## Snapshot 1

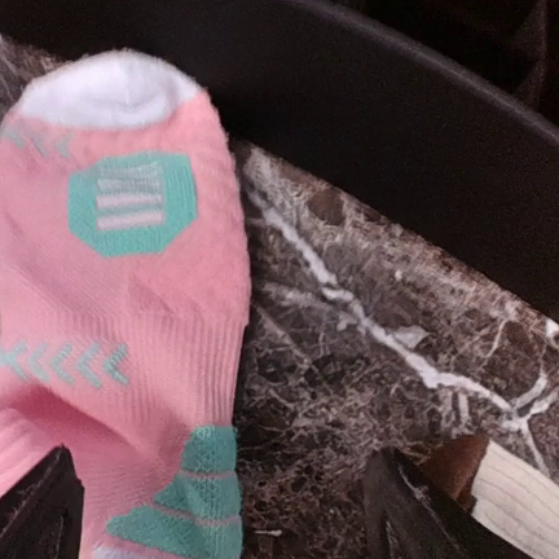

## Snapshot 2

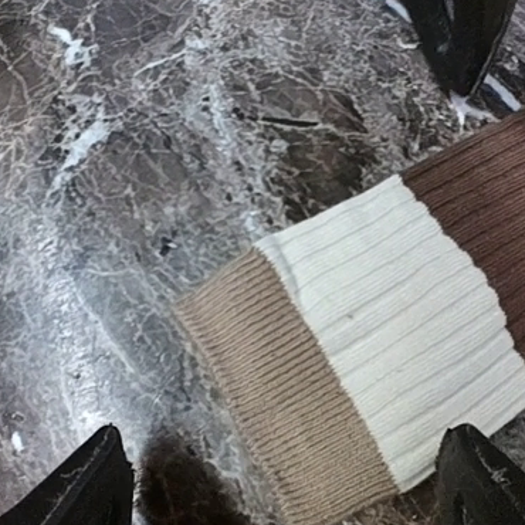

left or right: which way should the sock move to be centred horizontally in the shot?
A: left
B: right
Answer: A
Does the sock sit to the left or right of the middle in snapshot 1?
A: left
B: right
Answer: A
